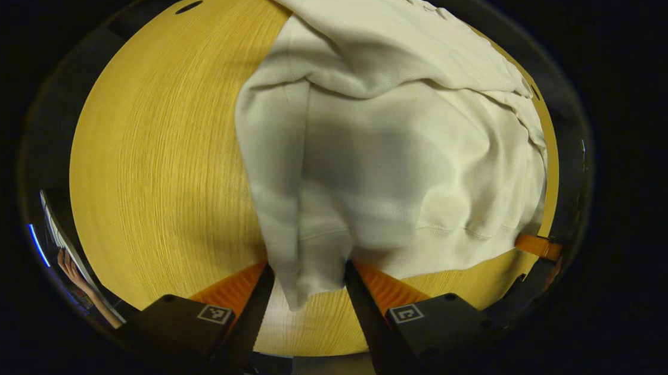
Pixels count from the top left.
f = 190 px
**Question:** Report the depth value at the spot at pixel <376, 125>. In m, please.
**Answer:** Close to 0.131 metres.

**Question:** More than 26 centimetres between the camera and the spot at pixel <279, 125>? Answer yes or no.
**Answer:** no

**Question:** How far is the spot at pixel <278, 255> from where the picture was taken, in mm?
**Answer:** It's roughly 131 millimetres from the lens.

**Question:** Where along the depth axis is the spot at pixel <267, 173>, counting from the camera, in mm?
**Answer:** Estimated at 127 millimetres.

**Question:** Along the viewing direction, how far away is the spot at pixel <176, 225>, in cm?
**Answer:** I'd estimate 14.0 centimetres.

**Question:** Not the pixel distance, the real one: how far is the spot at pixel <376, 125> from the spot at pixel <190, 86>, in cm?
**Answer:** roughly 17.8 centimetres

